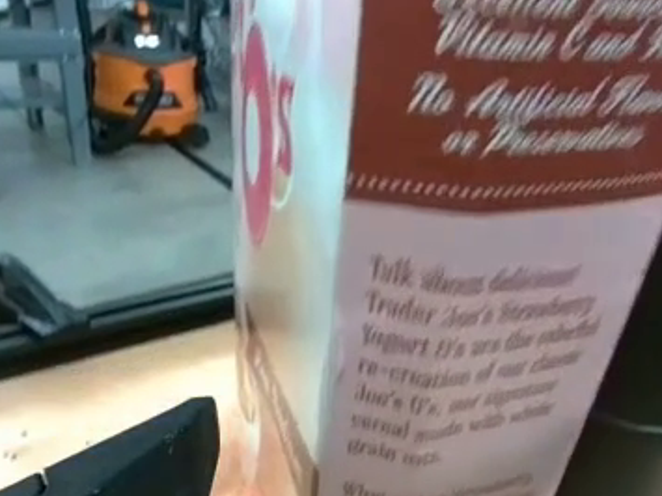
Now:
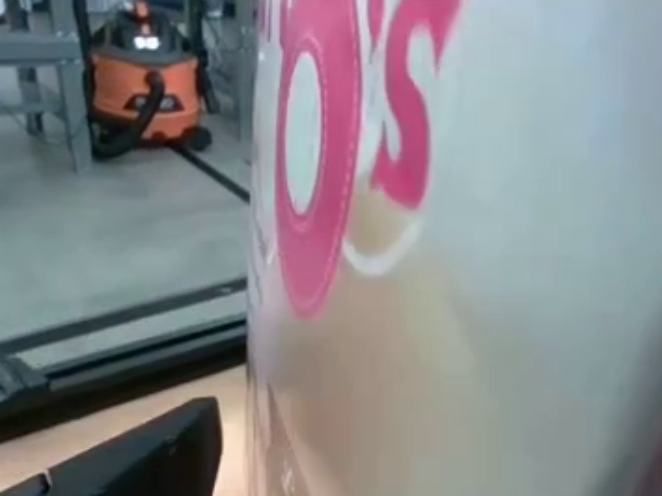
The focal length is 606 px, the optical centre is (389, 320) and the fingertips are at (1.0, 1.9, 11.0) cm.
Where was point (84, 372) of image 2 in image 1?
[117, 314]
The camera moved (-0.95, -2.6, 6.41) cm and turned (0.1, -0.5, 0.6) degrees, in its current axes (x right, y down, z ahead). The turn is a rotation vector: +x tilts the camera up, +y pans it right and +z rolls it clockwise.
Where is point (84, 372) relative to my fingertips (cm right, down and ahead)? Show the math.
In image 1: (117, 314)
Lens distortion: small
With the camera's turn undone = (117, 314) rotated by (-0.1, 0.5, -0.6) degrees = (123, 318)
Parallax in y = 318 − 372 = -54 px
Pixels from centre = 318 − 320 = -2 px
Depth = (focal length × move down − pixels from centre × move ahead) / parallax = (606 × (-2.6) − (-2) × 6.41) / (-54) = (-1575.6 − (-12.82)) / (-54) = -1562.78 / (-54) = 28.9 cm
Right of the camera ≈ -14.7 cm
Down from the camera ≈ 2.5 cm
Offset = (right, down, depth) − fingertips = (-14.7, 2.5, 28.9) − (1.0, 1.9, 11.0) = (-15.7, 0.6, 17.9) cm
Would the fingertips close on that exact spot? no
